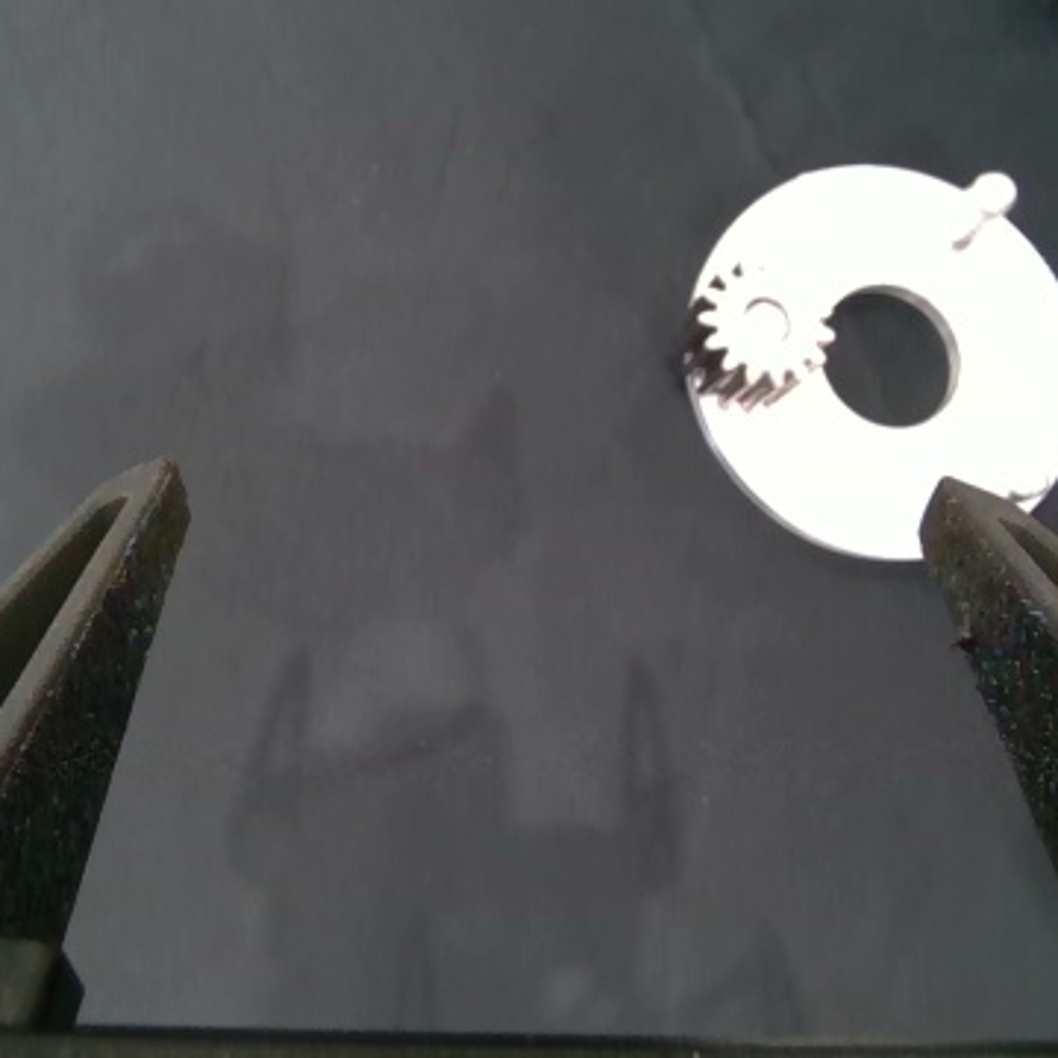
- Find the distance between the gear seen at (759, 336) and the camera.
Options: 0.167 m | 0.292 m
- 0.292 m
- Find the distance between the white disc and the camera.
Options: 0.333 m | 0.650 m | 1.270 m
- 0.333 m
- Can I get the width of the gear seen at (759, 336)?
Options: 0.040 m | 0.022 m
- 0.040 m
